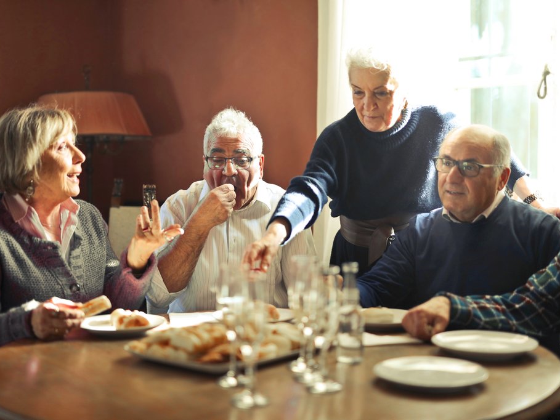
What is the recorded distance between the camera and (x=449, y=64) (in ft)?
10.8

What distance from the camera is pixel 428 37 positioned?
330cm

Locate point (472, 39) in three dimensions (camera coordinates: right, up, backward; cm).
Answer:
(92, 82, -334)

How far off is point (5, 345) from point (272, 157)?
2620 millimetres

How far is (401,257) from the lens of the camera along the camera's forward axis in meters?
2.23

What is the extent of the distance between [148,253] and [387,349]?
0.79 meters

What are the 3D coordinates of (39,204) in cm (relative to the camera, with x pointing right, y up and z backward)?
(-70, 2, -201)

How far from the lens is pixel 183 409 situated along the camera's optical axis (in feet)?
3.83

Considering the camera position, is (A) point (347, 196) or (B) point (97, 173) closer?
(A) point (347, 196)

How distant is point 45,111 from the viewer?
202 centimetres

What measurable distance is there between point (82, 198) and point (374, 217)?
116 inches

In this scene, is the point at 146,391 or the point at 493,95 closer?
the point at 146,391

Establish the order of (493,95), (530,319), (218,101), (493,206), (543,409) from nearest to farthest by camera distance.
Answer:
(543,409)
(530,319)
(493,206)
(493,95)
(218,101)

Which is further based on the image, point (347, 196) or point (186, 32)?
point (186, 32)

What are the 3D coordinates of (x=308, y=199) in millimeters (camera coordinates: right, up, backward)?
(99, 37, -2386)

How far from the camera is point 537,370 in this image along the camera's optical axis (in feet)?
4.64

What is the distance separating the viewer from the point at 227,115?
2543 mm

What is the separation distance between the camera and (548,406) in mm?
1219

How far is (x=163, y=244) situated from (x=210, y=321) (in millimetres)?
290

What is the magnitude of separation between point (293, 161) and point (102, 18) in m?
2.12

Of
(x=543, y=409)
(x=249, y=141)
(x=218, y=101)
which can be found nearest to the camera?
(x=543, y=409)

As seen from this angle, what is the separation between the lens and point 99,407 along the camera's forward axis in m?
1.18

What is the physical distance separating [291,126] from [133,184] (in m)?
1.57
